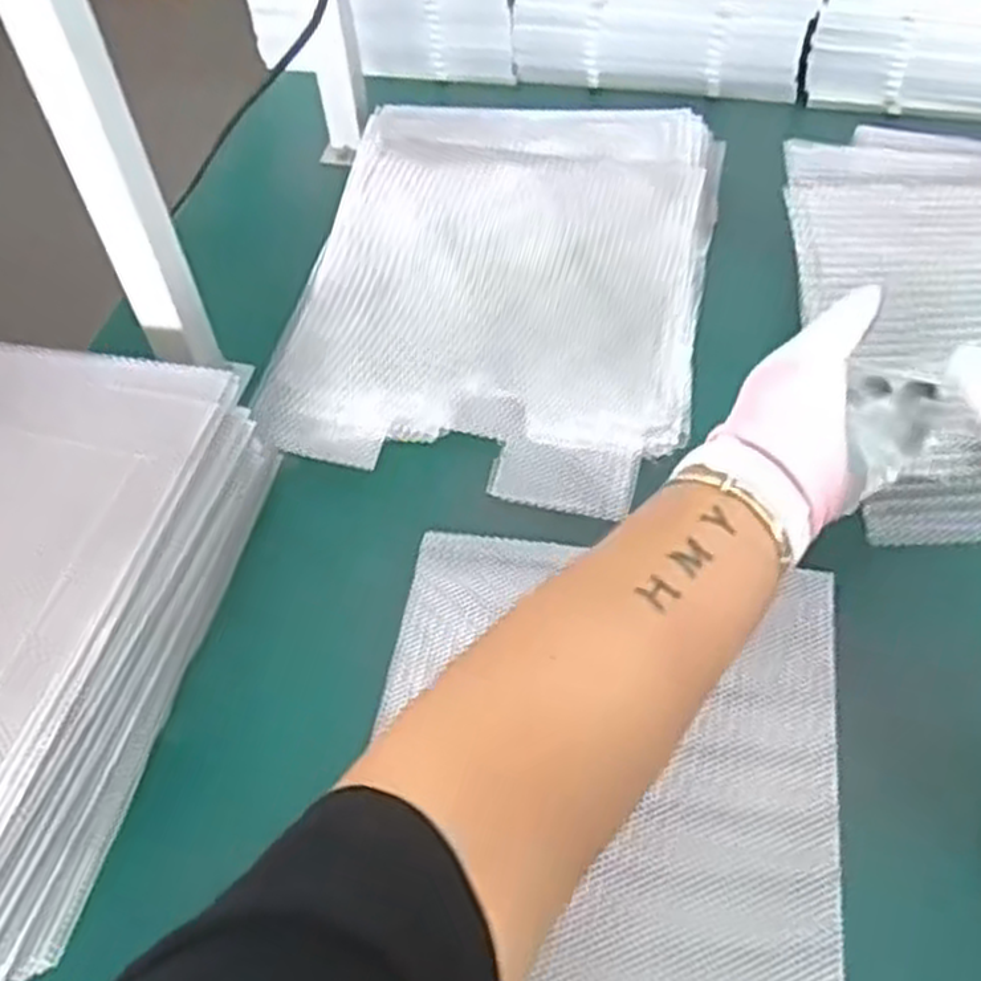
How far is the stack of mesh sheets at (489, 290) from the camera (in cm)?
73.5
